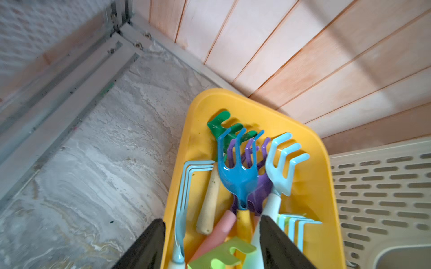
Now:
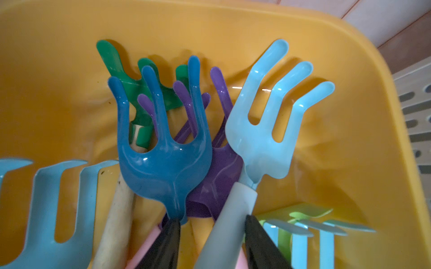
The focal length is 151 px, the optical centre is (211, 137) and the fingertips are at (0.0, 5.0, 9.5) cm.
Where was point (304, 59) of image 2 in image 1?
[297, 142]
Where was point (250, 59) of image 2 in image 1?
[272, 134]
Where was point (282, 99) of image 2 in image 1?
[286, 157]
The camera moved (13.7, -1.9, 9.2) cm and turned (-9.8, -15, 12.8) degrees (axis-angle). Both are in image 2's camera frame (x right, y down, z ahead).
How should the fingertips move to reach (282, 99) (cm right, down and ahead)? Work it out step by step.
Match in image 1: (286, 157)
Lens distortion: small
With the camera's turn undone = (286, 157) rotated by (9.8, 15, -12.8) degrees = (344, 107)
Shift in x = 344 - 282 = 62 px
Pixels from centre = 344 - 211 = 133 px
Depth = (focal length * move right - pixels from centre * move ahead) / shift = (151 * 13.7 - 133 * 9.2) / 62 = (2068.7 - 1223.6) / 62 = 845.1 / 62 = 13.6 cm
Right of the camera ≈ 6.4 cm
Down from the camera ≈ -3.2 cm
From the fingertips = (right, down, depth) - fingertips = (6.4, -3.2, 13.6) - (0.0, 5.0, 9.5) = (6.4, -8.2, 4.1) cm
Between the fingers? no
